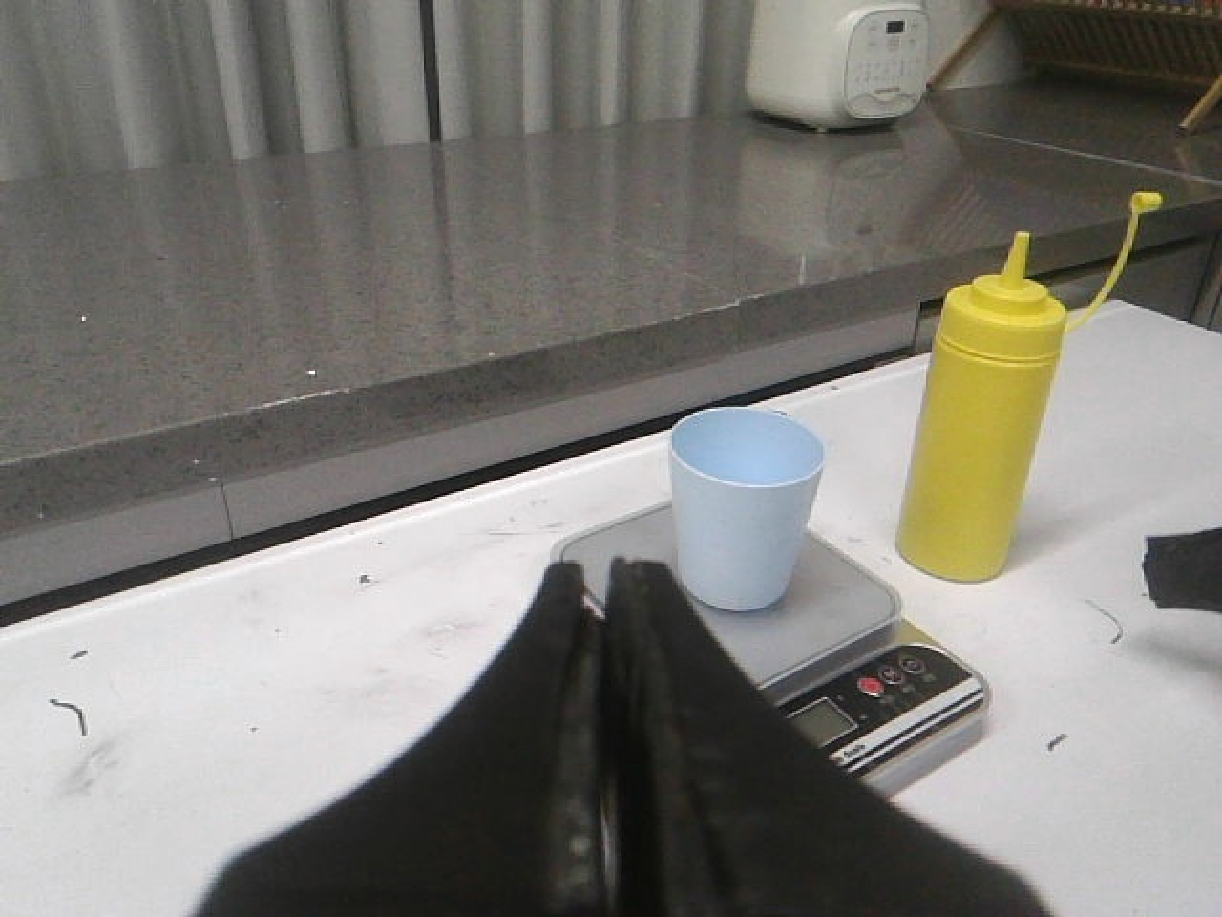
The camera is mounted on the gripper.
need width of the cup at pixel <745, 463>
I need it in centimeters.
6.5 centimeters
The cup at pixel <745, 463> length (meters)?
0.102 meters
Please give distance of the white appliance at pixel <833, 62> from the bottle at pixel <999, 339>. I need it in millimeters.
818 millimeters
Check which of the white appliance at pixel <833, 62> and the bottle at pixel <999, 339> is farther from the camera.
the white appliance
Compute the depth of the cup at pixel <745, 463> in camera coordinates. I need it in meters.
0.485 meters
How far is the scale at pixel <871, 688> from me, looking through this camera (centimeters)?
44.9 centimeters
